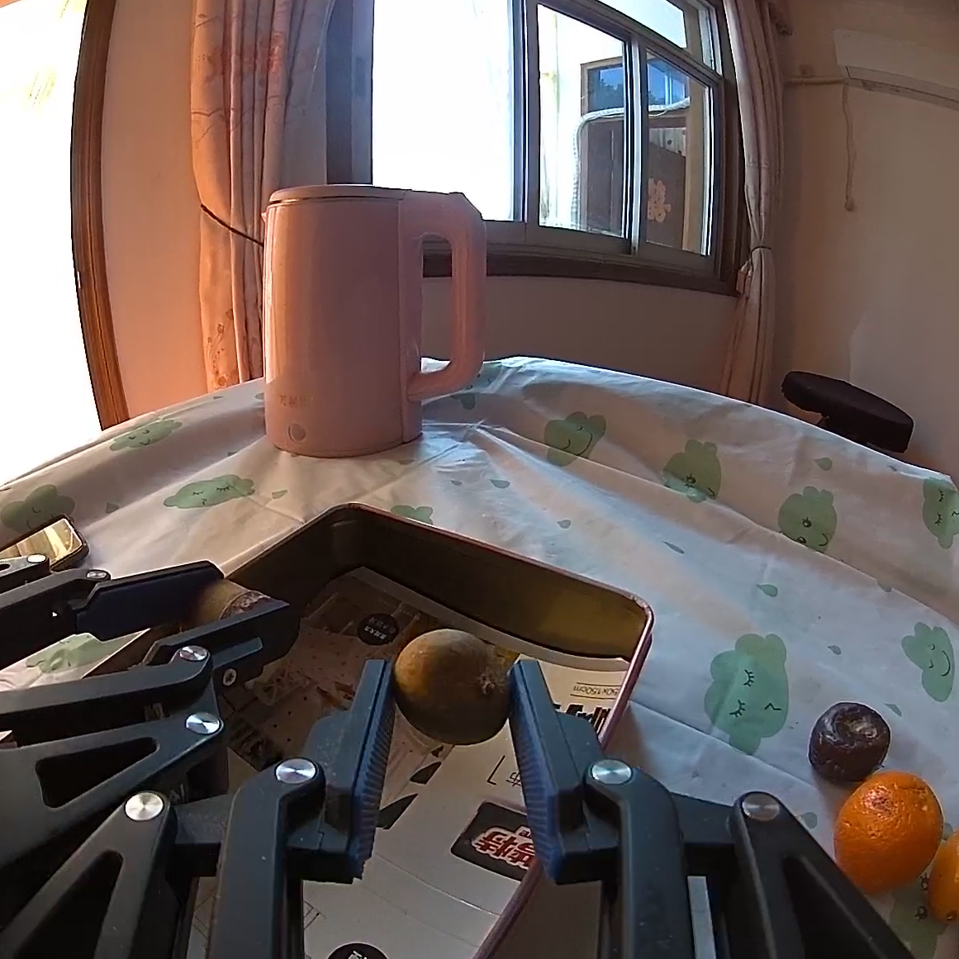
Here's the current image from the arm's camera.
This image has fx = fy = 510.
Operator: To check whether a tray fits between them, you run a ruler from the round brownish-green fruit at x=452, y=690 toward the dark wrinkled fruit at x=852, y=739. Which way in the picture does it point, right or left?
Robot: Right.
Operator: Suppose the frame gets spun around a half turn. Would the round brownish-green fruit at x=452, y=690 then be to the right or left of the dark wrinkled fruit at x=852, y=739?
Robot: Right.
